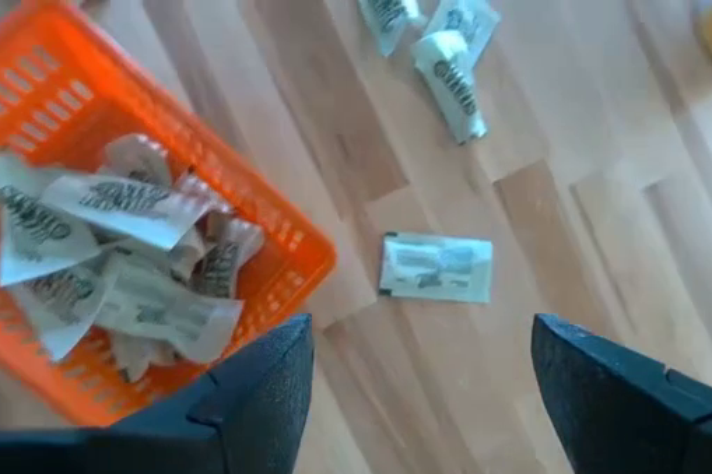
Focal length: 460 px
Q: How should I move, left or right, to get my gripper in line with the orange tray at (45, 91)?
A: To reach the orange tray at (45, 91), the hand has to go left.
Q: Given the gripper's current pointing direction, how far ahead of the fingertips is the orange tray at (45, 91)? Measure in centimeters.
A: Measured along the approach axis, the fingertips are short of the orange tray at (45, 91) by 11.2 cm.
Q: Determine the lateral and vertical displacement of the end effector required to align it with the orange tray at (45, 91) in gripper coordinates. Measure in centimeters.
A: Aligning the claw with the orange tray at (45, 91) in the tool frame takes 15.9 cm left and 5.3 cm up.
